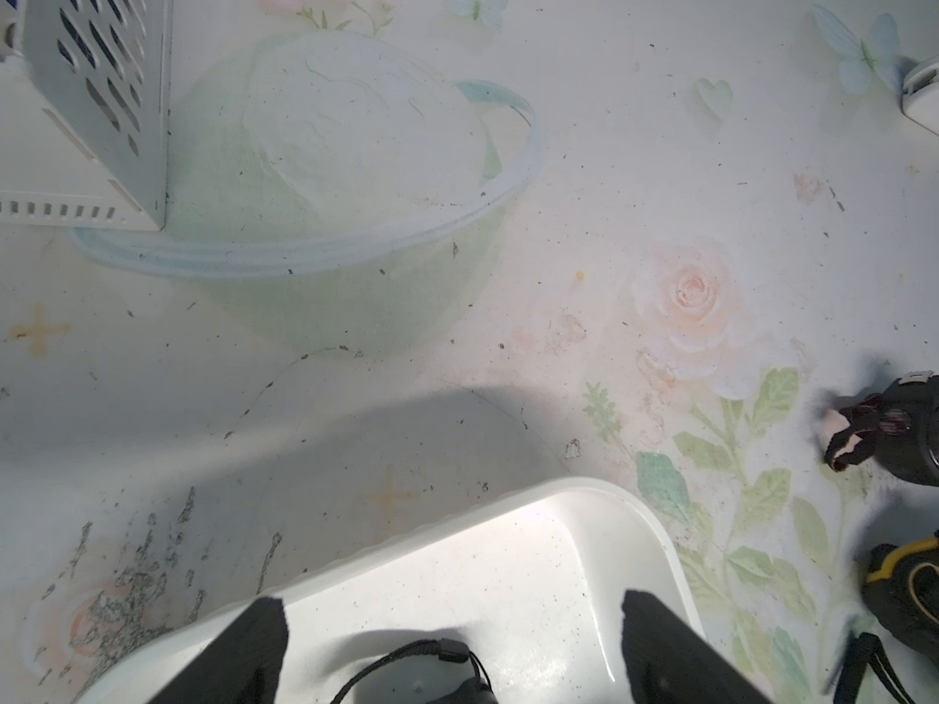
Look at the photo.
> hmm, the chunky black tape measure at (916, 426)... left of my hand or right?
Right, judging by the image.
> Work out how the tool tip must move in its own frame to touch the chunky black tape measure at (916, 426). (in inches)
Move 11.9 inches right, 2.1 inches down and 6.0 inches forward.
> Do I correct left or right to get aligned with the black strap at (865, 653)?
Right, judging by the image.
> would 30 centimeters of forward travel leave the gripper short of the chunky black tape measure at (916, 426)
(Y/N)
N
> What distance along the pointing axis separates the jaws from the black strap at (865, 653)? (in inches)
About 3.8 inches, forward only.
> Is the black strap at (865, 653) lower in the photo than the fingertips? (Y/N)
Y.
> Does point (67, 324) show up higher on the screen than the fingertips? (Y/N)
Y.
